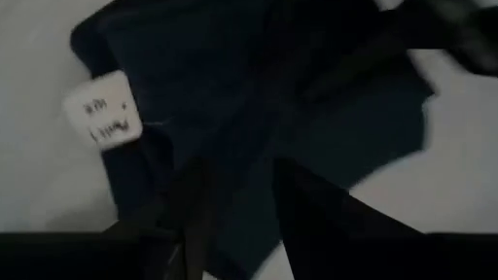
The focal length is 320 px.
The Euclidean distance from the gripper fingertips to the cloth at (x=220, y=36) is 11.4 cm.
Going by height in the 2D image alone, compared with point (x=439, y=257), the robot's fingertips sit higher.
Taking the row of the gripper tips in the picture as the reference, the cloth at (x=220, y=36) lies above it.
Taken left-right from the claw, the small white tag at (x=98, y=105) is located 8.4 cm to the left.
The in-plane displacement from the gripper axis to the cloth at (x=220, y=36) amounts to 1.0 cm to the left and 3.6 cm up.
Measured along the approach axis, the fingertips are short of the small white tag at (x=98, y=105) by 8.6 cm.
